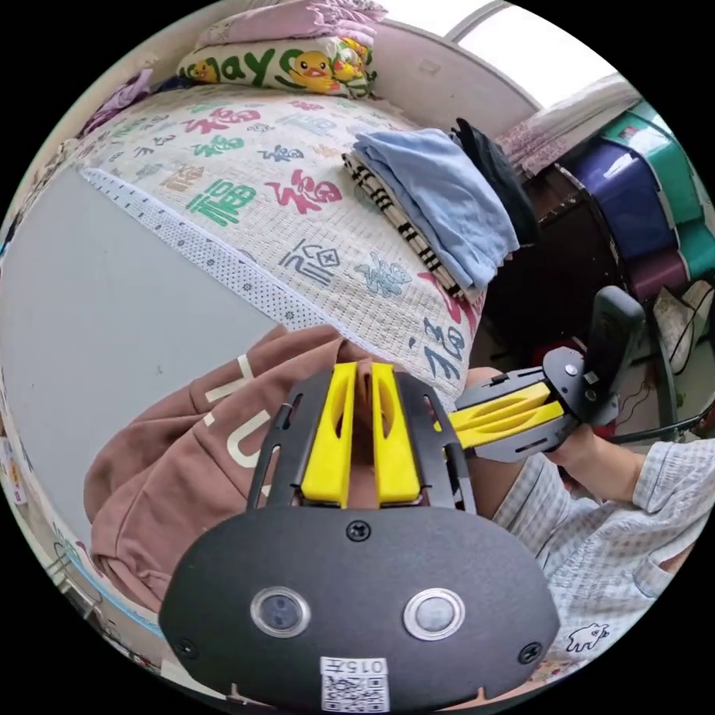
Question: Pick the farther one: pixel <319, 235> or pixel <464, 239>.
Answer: pixel <464, 239>

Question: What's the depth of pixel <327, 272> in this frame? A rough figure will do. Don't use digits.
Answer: twenty-nine centimetres

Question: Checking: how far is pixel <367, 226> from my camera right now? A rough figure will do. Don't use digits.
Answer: thirty-four centimetres

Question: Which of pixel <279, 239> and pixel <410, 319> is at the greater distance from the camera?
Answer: pixel <410, 319>

